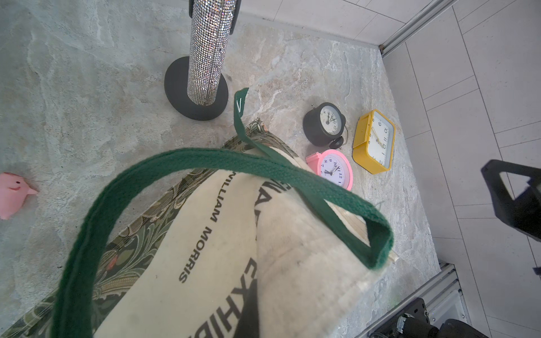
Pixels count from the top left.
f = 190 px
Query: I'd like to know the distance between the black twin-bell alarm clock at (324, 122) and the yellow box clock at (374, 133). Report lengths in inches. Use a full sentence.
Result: The segment joining the black twin-bell alarm clock at (324, 122) and the yellow box clock at (374, 133) has a length of 6.7 in.
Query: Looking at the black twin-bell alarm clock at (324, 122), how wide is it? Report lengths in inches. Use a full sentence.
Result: For the black twin-bell alarm clock at (324, 122), the width is 4.0 in.
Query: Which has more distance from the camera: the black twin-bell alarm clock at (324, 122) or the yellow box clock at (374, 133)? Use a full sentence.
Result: From the camera's viewpoint, the farther of the yellow box clock at (374, 133) and the black twin-bell alarm clock at (324, 122) is the yellow box clock.
